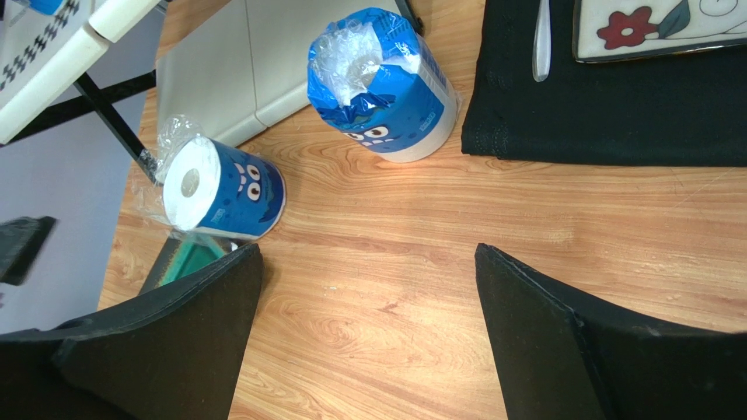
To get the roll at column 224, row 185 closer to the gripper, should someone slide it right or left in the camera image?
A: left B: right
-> B
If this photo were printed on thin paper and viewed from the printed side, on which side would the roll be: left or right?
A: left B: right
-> A
